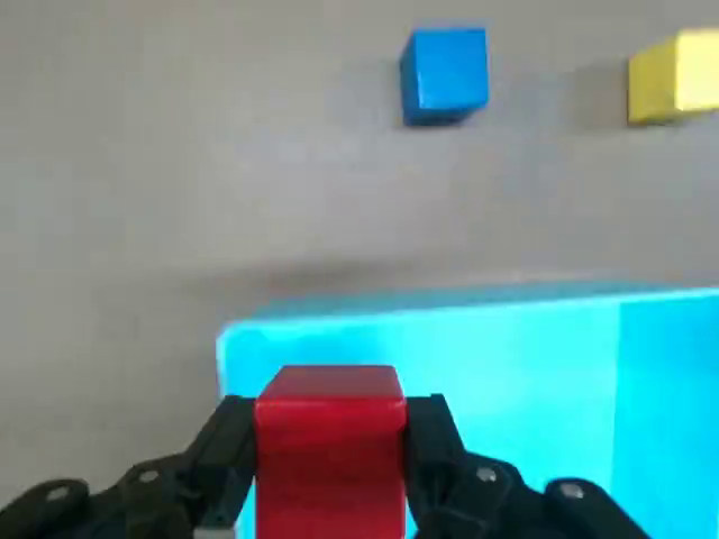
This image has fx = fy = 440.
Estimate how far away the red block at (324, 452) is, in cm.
12.6
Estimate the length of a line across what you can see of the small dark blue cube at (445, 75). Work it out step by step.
Physical size ~ 6.1 cm
Endpoints: (401, 77), (488, 74)
Size in the image = sqrt((488 - 401)**2 + (77 - 74)**2) = 87 px
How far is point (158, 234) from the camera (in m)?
0.326
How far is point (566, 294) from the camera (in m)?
0.295
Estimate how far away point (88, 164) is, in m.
0.314
